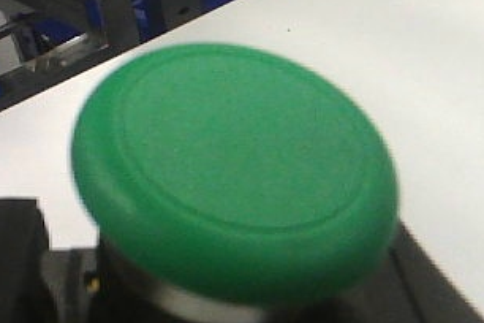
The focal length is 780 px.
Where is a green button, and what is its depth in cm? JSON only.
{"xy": [234, 168], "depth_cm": 8.7}
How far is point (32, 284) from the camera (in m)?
0.096
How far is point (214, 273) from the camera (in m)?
0.079
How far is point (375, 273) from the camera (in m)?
0.092
